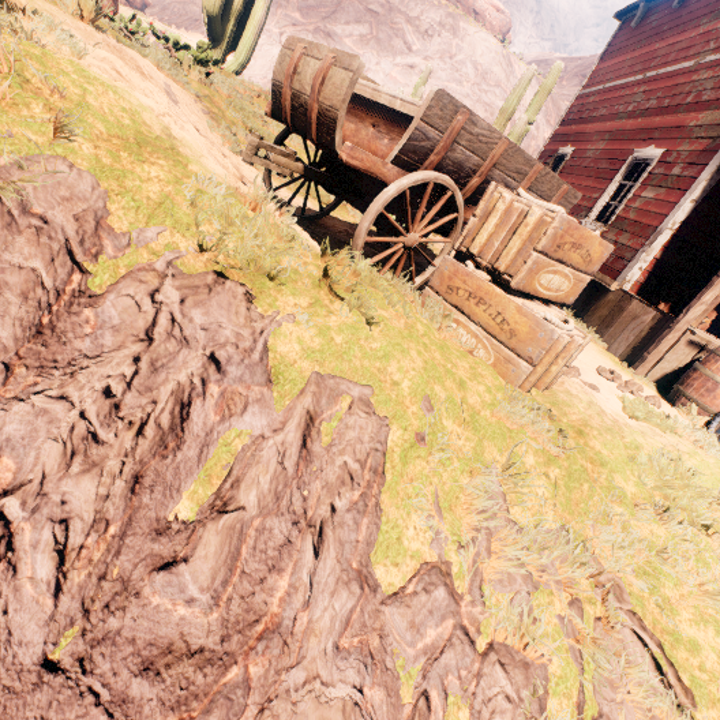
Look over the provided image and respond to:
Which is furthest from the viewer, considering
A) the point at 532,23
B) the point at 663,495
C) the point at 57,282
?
the point at 532,23

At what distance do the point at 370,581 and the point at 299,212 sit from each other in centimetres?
449

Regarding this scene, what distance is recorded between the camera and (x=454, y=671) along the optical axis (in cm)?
186

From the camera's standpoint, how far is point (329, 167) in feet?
14.5

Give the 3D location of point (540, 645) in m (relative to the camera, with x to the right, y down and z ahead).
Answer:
(0.78, 1.24, 2.04)

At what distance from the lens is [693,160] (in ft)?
24.1

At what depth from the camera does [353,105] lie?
3903 mm

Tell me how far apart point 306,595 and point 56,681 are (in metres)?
0.82

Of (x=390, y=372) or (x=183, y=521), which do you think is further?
(x=390, y=372)

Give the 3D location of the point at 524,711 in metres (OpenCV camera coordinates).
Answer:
(0.64, 1.38, 1.85)

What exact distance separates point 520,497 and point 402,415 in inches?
31.9

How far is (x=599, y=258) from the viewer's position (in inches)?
147

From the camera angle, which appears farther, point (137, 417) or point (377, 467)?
point (377, 467)

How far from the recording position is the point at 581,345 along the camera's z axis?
11.1ft

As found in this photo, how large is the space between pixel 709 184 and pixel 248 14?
11.1 metres

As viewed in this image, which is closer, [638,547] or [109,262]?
[109,262]

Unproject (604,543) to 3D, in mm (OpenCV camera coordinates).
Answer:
(1321, 989, 2533)

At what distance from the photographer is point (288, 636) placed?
5.36ft

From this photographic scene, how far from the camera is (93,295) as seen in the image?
1.63 m

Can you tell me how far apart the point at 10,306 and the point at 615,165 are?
36.6ft

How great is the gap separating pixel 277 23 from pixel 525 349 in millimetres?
40300

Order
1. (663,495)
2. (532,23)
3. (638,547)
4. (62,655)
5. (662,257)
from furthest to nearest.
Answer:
(532,23) > (662,257) > (663,495) > (638,547) > (62,655)

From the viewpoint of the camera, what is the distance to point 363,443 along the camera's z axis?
2.03 m
